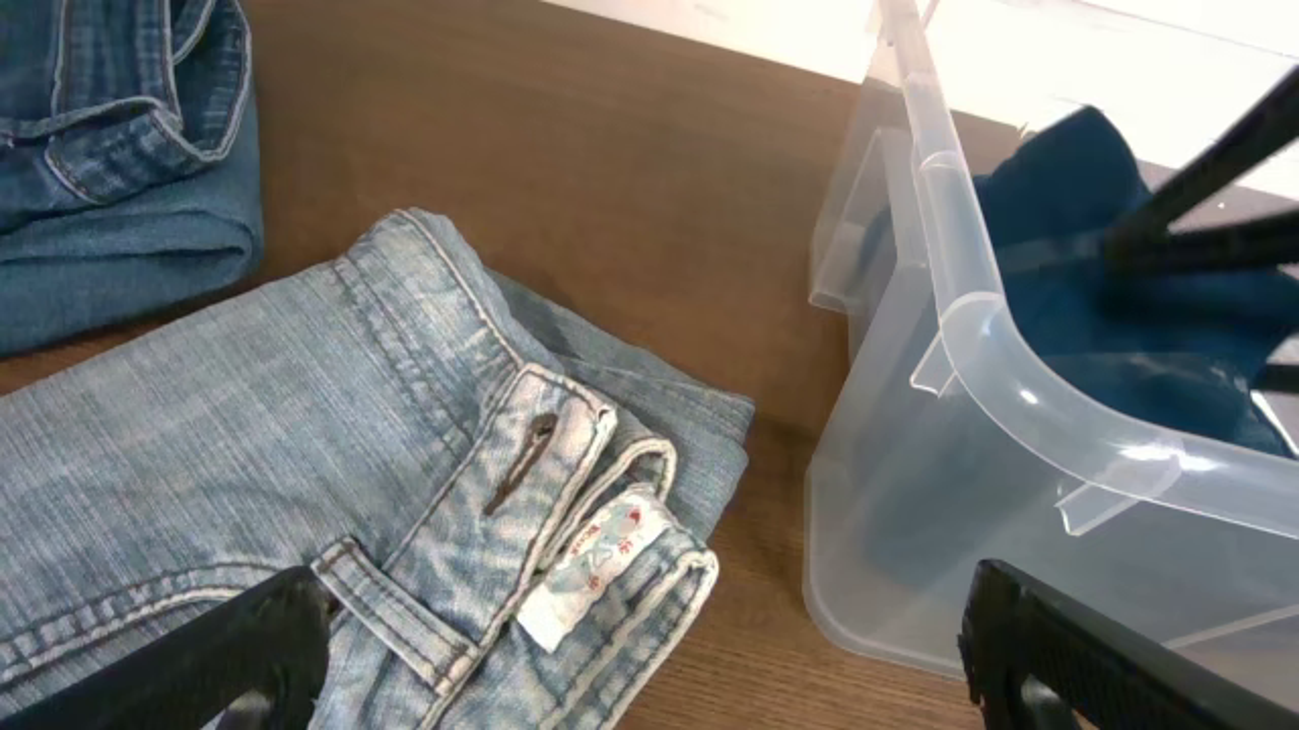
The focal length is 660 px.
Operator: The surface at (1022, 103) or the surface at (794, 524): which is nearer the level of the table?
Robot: The surface at (794, 524) is lower.
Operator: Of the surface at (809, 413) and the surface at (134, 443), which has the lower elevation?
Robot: It's the surface at (809, 413).
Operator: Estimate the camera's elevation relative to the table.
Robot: The camera is at 208 millimetres.
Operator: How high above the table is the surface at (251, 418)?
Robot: Its height is 38 millimetres.
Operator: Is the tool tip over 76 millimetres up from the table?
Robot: Yes.
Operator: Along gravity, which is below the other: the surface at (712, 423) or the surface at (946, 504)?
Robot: The surface at (712, 423) is lower.
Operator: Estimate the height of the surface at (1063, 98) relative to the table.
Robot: Its height is 101 millimetres.
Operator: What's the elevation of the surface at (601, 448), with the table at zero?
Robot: It's 71 millimetres up.
